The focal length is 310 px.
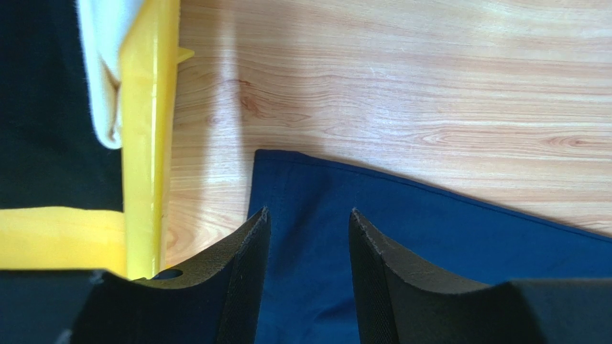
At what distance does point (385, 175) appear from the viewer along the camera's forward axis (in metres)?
0.178

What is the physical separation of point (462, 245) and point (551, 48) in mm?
125

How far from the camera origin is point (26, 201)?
14.2 cm

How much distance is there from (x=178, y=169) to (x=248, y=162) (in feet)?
0.125

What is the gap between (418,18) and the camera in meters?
0.141

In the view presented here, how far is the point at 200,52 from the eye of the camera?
0.459 ft

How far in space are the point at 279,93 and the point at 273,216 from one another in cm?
7.3

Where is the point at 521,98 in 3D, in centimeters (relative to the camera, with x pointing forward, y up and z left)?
(16.3, 4.1, -11.2)

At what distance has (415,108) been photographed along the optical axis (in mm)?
161

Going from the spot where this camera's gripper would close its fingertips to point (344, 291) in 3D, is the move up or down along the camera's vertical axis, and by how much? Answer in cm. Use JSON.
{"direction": "down", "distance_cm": 6.3}

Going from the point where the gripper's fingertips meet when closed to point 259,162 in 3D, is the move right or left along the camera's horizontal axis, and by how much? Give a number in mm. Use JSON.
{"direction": "left", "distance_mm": 27}

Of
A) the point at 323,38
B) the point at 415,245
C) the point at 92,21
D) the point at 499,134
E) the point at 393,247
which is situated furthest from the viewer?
the point at 415,245

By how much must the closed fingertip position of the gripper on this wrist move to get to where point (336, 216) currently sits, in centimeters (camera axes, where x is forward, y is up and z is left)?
(3.9, -0.6, -1.7)

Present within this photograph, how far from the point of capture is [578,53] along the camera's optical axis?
15.4cm

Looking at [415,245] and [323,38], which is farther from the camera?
[415,245]

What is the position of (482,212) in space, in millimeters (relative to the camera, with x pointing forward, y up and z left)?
(197, -24, -110)

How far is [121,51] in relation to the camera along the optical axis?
79 mm

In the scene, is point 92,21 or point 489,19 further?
point 489,19

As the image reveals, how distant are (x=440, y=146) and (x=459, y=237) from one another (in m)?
0.070

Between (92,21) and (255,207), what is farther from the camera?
(255,207)

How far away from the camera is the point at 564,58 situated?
0.155 metres

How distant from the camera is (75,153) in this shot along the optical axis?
4.94 inches

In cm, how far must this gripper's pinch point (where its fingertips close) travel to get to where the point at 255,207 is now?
4.4

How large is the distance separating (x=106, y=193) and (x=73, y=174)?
1.5 centimetres

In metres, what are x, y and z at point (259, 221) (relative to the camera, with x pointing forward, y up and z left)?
(0.121, -0.018, 0.020)

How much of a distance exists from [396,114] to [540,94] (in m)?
0.079

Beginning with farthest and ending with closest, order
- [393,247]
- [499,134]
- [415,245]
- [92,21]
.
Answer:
[415,245], [499,134], [393,247], [92,21]
